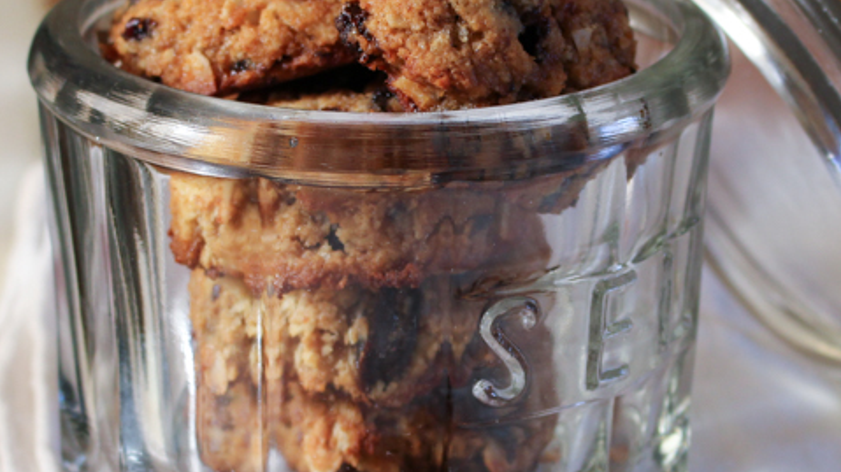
Prompt: Next, the distance between the glass jar lid near (808, 150) and the cookie near (348, 232).
Response: 12.1 cm

Prompt: Measure the cookie near (348, 232) for me, longest side.
Response: 6.1 cm

Prompt: Give the depth of the glass jar lid relative to the camera.
Response: 42.8 cm

